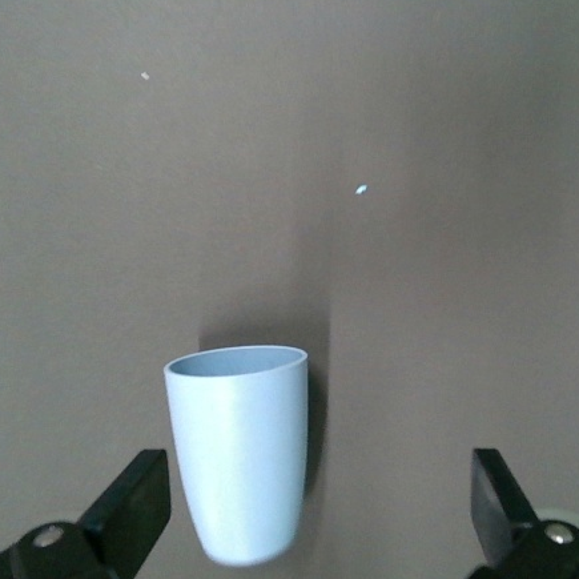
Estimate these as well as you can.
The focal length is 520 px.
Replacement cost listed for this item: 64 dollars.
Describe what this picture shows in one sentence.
A pale, light-blue or white cup stands on a plain grey-brown surface with two small light specks nearby, and two black gripper fingers show at the lower edges.
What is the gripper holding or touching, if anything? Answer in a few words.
Nothing, it's open and empty
From this vantage point, how far off is the cup at column 238, row 458? No need to be exact.
~0.25 m
What's your best estimate of how long the cup at column 238, row 458 is? No need to be exact.
~0.12 m
What does the cup at column 238, row 458 measure across? No need to be exact.
~0.07 m
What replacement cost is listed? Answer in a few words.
64 dollars
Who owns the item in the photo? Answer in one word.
Unknown
